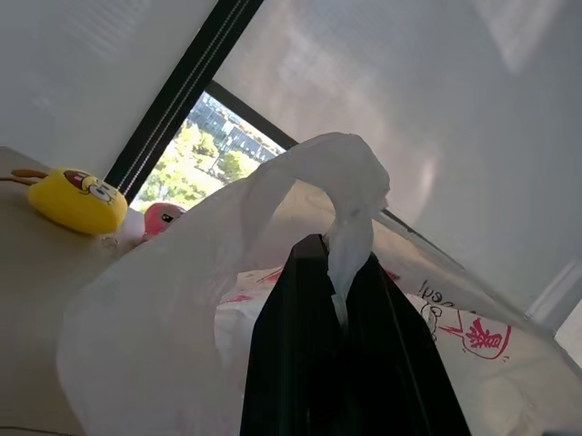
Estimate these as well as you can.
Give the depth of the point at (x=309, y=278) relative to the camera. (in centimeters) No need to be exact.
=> 7 cm
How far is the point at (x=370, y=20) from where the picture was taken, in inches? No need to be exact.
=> 32 in
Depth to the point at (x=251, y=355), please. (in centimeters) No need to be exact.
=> 7 cm
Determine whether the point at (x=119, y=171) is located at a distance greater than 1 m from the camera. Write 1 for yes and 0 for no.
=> 0
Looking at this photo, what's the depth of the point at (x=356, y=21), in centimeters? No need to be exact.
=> 80 cm
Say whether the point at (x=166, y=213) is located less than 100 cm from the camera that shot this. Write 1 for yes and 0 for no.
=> 1
